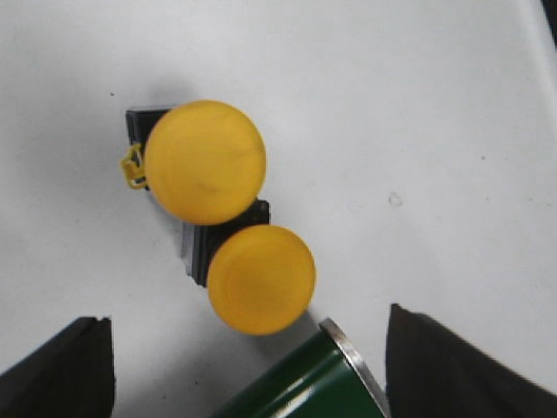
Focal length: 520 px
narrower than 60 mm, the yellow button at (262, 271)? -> yes
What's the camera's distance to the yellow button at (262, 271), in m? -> 0.175
